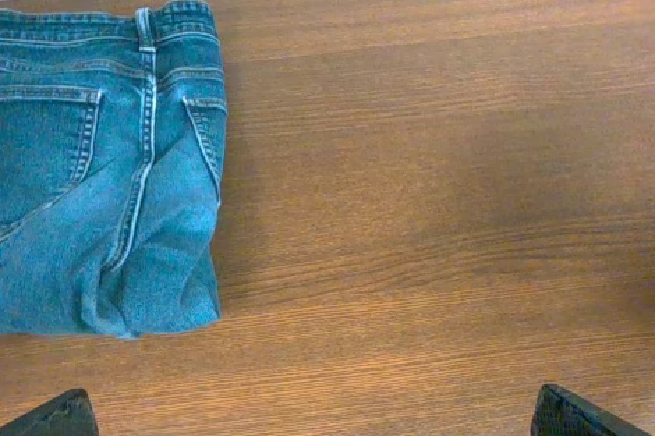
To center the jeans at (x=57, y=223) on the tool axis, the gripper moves 179 mm left and 47 mm down.
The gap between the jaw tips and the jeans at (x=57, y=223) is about 285 mm.
